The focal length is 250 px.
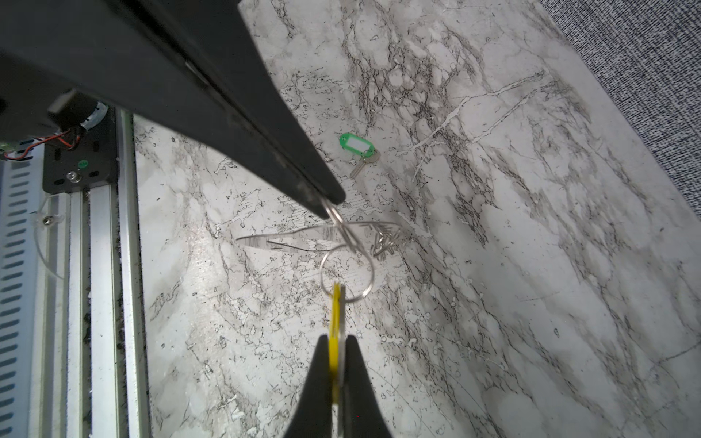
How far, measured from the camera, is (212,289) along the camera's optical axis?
0.263 m

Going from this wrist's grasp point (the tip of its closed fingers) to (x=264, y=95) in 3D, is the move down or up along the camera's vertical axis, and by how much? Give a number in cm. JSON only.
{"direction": "up", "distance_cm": 7.5}

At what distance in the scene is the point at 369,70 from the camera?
1.231 feet

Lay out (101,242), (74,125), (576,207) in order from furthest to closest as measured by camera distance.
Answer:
(576,207)
(74,125)
(101,242)

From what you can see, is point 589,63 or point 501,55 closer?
point 501,55

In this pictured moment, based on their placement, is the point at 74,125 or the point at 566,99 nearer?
the point at 74,125

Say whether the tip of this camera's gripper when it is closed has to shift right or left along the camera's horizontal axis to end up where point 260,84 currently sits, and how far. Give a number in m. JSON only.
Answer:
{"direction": "left", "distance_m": 0.017}

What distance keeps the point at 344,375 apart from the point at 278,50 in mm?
417

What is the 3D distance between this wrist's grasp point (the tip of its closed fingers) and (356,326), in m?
0.181

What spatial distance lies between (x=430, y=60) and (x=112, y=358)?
53.4 cm

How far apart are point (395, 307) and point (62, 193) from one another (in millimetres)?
395

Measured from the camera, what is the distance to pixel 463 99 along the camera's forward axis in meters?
0.372

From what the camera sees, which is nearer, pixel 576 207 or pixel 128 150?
pixel 128 150

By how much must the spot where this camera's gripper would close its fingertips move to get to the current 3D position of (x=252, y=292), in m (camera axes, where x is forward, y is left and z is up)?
(0.170, 0.093, -0.033)

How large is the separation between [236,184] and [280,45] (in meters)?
0.223

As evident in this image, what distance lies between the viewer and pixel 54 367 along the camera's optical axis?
230 mm

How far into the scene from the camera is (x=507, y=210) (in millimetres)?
319

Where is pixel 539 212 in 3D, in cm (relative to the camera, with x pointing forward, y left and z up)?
(32.2, -26.2, -0.3)

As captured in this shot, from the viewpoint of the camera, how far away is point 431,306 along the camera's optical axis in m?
0.275

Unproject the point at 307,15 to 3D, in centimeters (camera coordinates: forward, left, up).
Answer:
(40.1, 5.3, 29.8)

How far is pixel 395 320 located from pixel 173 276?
0.243m

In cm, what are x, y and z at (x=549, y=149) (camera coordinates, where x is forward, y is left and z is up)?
(35.6, -30.5, 8.3)

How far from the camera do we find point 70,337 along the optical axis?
23.9cm

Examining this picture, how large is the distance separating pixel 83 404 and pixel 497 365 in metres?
0.407

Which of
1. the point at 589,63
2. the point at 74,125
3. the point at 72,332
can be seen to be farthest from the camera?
the point at 589,63

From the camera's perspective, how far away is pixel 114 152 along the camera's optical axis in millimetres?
297

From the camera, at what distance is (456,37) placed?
0.413 meters
